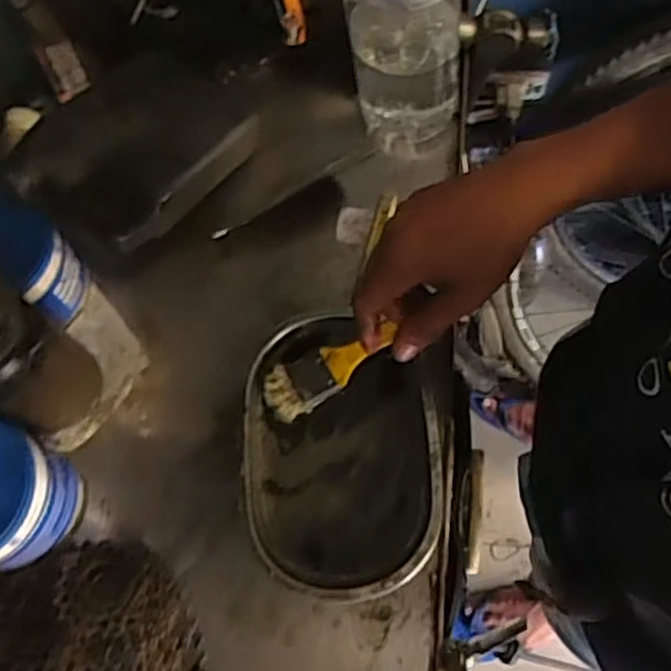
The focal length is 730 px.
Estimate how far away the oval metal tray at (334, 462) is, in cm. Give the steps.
Edges: (345, 314), (345, 602)
Physical size ~ 22.7 cm
Size in pixels = 602 - 314 = 288 px
Depth = focal length * physical size / size in pixels = 730 * 22.7 / 288 = 57.5 cm
